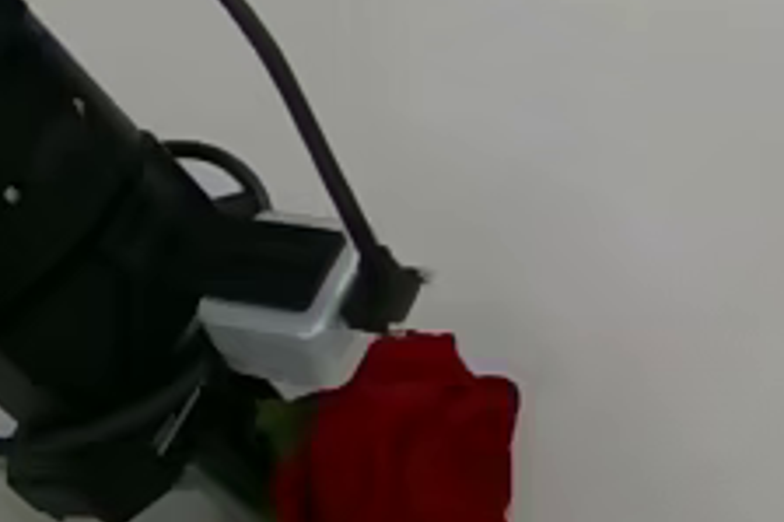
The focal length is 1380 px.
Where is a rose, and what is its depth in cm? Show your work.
Position in the image: (418, 471)
Edges: (278, 467), (509, 467)
Size in pixels = 509 - 278 = 231 px
Physical size ≈ 7.2 cm
Depth = focal length · physical size / size in pixels = 1380 · 7.2 / 231 = 43.0 cm
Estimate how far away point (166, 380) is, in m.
0.407
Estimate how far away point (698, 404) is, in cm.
46.8
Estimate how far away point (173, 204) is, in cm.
40.9
